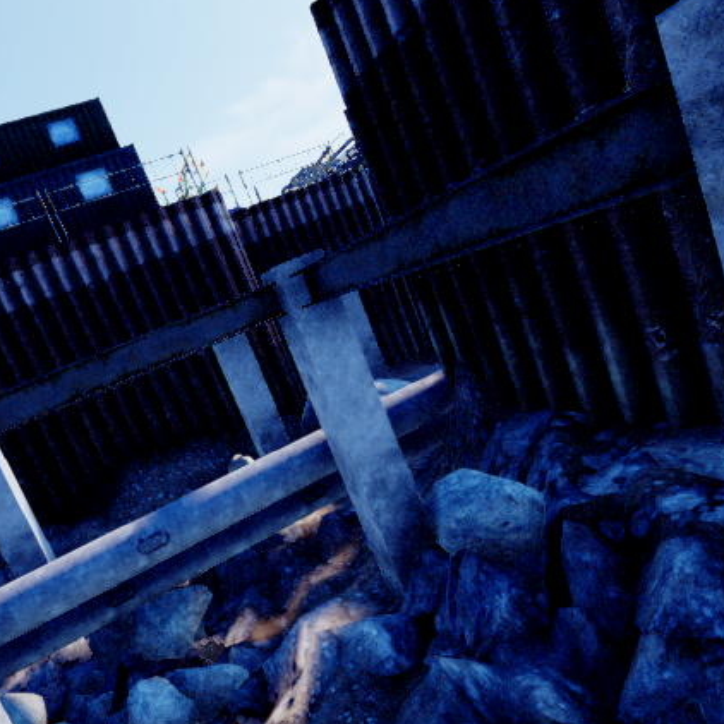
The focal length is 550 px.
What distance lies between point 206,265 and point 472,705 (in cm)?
1321

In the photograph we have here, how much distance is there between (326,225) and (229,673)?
668 inches

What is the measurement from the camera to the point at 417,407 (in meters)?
8.91

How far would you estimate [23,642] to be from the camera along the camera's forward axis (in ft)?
22.7

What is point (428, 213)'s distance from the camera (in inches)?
147

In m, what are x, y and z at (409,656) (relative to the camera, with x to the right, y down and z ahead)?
(0.44, 2.93, 5.41)

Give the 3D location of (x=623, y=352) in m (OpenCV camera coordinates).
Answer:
(2.53, -0.08, 5.78)

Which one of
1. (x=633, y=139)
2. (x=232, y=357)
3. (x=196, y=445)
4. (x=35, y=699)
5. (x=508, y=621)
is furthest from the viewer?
(x=196, y=445)

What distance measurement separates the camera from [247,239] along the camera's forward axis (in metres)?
19.7

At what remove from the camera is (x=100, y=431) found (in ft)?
45.4

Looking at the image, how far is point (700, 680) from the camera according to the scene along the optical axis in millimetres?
3506

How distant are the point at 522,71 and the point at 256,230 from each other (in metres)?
15.5

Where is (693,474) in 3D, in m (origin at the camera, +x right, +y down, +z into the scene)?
(2.59, 0.90, 4.67)

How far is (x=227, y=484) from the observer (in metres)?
7.72

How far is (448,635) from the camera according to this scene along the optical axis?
543 centimetres

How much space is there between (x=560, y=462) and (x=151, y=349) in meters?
4.36

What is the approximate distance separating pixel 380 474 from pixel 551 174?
4262mm

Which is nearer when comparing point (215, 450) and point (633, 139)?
point (633, 139)

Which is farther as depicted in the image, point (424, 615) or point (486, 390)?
point (486, 390)

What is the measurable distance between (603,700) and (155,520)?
5.58 meters

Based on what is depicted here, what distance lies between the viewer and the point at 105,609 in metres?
7.37

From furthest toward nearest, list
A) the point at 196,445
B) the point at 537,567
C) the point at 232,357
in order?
1. the point at 196,445
2. the point at 232,357
3. the point at 537,567
